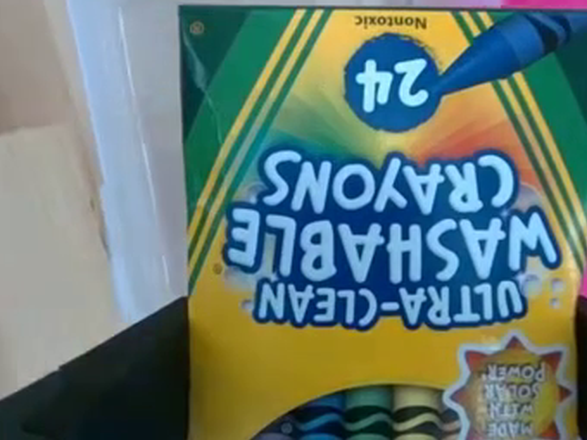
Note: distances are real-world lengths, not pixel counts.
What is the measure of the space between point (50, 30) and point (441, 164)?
0.539 feet

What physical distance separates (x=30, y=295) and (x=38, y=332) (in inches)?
0.57

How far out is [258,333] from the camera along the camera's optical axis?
87 mm

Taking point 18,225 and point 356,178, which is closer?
point 356,178

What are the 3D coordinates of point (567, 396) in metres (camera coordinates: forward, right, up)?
(0.088, 0.044, -0.029)

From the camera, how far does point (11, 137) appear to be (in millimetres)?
201

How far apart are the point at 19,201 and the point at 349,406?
163 mm

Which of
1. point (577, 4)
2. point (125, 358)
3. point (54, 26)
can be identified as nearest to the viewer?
point (125, 358)

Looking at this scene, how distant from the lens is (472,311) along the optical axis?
8.6 cm

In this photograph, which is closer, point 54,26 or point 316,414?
point 316,414

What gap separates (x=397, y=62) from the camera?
8.7 cm

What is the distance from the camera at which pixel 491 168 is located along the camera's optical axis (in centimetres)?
8.6

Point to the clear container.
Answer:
[123,113]

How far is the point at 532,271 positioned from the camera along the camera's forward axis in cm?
8.6

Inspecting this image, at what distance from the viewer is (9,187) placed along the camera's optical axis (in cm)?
20.3

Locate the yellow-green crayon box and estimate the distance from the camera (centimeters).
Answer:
(384, 233), 8.6 centimeters

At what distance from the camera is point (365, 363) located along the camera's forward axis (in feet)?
0.284

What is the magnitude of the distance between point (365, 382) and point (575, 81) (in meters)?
0.058

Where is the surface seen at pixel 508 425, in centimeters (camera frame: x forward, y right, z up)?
(8.6, 3.4, -3.3)
